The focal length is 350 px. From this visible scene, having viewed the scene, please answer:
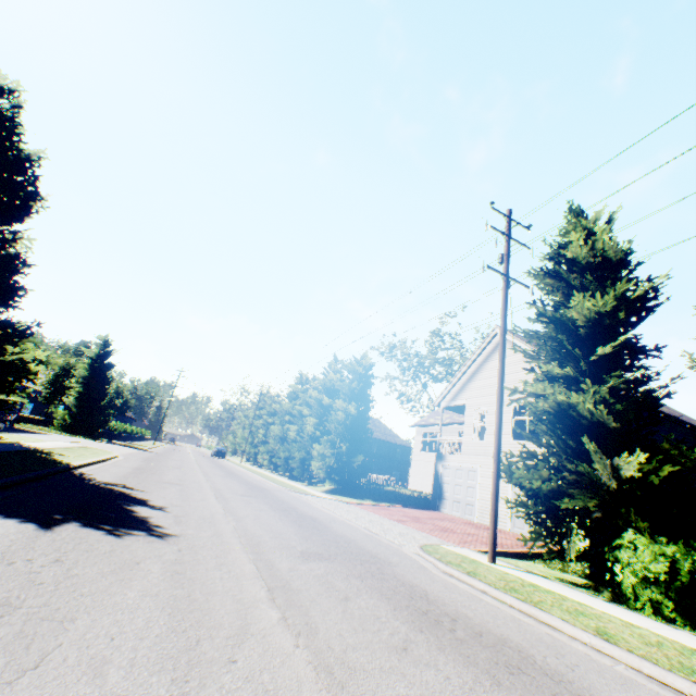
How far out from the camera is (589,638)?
4875 mm

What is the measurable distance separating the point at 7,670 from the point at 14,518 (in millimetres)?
4123

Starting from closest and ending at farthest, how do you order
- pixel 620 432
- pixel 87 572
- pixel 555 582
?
pixel 87 572
pixel 555 582
pixel 620 432

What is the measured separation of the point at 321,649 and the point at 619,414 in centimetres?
1022

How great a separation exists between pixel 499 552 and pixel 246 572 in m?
10.1

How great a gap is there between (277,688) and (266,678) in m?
0.14

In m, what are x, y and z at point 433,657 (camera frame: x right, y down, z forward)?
(0.86, 3.12, 3.51)

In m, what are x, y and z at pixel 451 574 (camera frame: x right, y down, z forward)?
(2.19, 4.79, 7.35)

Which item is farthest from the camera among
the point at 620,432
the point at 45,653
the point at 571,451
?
the point at 571,451

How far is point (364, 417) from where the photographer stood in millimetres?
27125

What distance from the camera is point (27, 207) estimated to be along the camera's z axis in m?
14.7

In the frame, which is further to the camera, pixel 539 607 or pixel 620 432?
pixel 620 432

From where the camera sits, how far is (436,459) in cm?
2330

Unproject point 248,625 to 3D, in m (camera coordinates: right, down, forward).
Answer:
(-0.96, 2.69, 3.36)

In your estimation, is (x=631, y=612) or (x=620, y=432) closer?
(x=631, y=612)

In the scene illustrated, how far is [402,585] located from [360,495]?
18.9 meters

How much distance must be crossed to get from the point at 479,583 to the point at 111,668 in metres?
6.45

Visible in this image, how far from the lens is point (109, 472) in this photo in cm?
1215

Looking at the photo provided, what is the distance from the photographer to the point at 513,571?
8.73 metres

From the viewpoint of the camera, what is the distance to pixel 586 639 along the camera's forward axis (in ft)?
16.1

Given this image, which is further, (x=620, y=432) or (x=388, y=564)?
(x=620, y=432)

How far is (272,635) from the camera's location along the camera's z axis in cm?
327

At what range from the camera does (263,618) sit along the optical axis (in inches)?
141
